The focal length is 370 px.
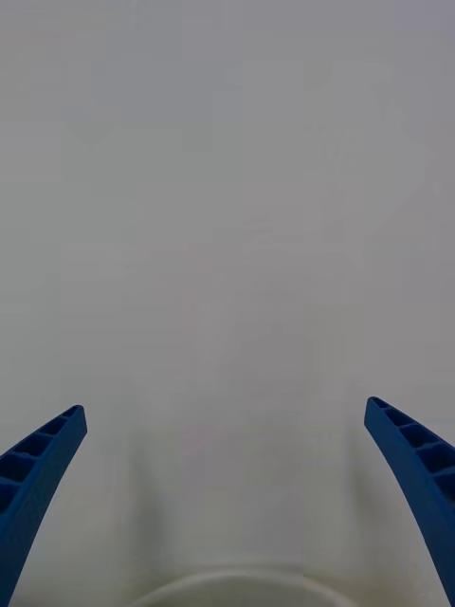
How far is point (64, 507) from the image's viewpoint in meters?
0.22
